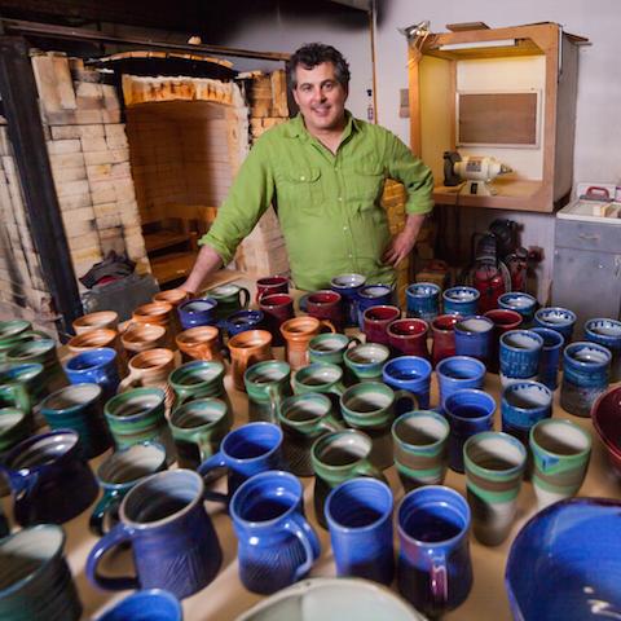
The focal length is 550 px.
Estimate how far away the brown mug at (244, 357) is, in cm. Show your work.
Opposite edges: (244, 331), (243, 390)
Real span ≈ 14.9 cm
Span in pixels = sqrt((244 - 243)^2 + (390 - 331)^2) = 59 px
Depth = focal length * real span / span in pixels = 550 * 14.9 / 59 = 138.9 cm
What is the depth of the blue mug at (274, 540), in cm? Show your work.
Opposite edges: (272, 470), (272, 593)
Real span ≈ 17.9 cm
Span in pixels = 593 - 470 = 123 px
Depth = focal length * real span / span in pixels = 550 * 17.9 / 123 = 80.0 cm
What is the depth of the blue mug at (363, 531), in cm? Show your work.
Opposite edges: (360, 477), (361, 578)
Real span ≈ 14.5 cm
Span in pixels = sqrt((361 - 360)^2 + (578 - 477)^2) = 101 px
Depth = focal length * real span / span in pixels = 550 * 14.5 / 101 = 79.0 cm
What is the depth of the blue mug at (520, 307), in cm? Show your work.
Opposite edges: (499, 296), (532, 318)
Real span ≈ 10.6 cm
Span in pixels = sqrt((532 - 499)^2 + (318 - 296)^2) = 40 px
Depth = focal length * real span / span in pixels = 550 * 10.6 / 40 = 145.8 cm
